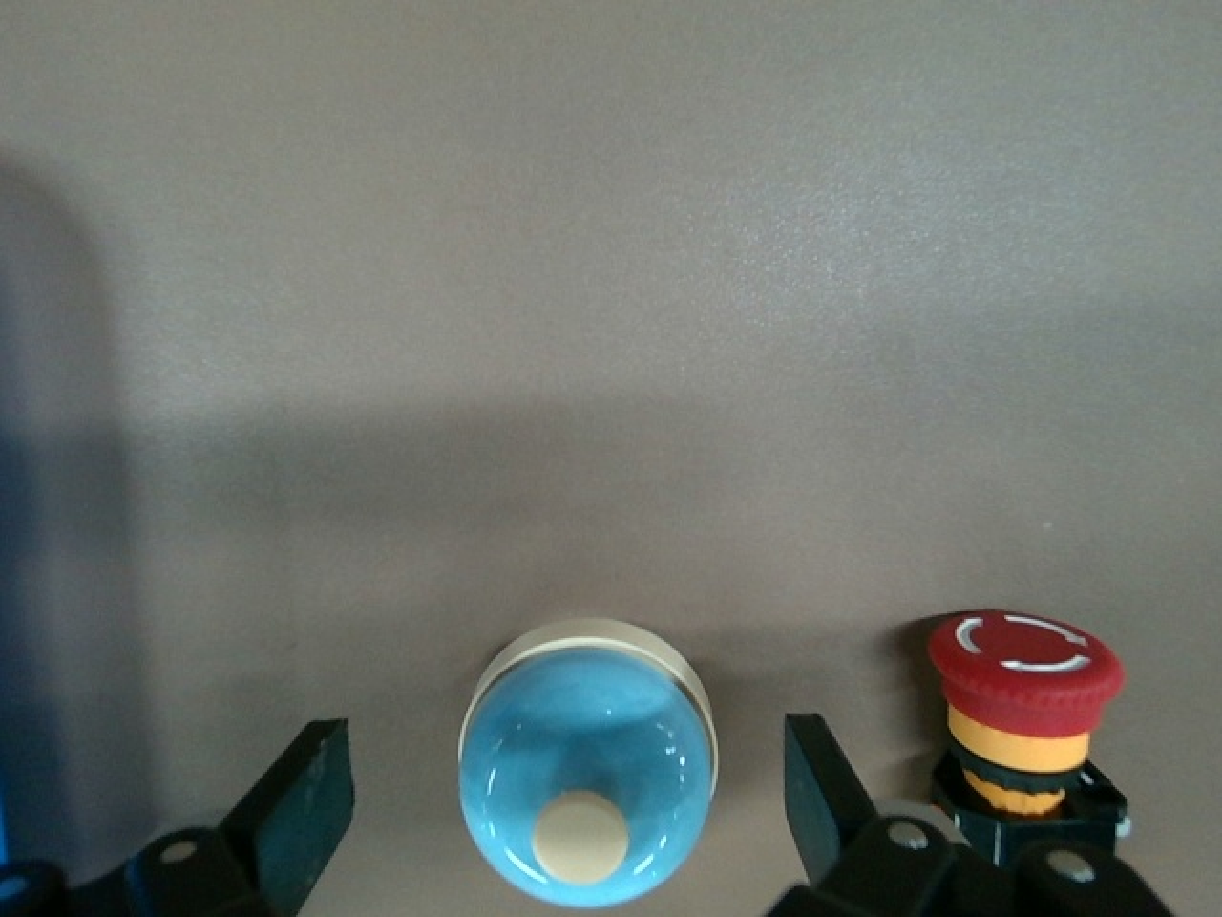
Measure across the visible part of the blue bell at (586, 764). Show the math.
Real span ≈ 5.9 cm
Opposite edges: (459, 764), (716, 764)
Span in pixels = 716 - 459 = 257 px
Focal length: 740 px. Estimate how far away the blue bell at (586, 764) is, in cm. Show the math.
Distance = focal length · real span / span in pixels = 740 · 5.9 / 257 = 17.0 cm
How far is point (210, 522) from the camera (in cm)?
18.4
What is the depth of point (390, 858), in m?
0.196
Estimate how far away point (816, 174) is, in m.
0.171
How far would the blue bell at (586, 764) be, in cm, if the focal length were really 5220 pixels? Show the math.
Distance = focal length · real span / span in pixels = 5220 · 5.9 / 257 = 119.8 cm
